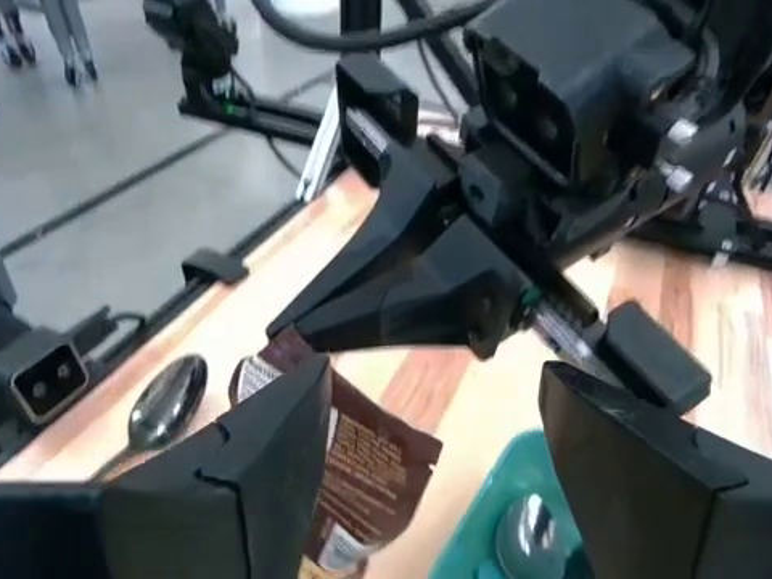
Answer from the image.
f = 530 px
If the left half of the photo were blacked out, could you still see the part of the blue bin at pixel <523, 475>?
yes
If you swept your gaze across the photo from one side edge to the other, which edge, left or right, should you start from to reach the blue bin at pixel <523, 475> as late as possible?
left
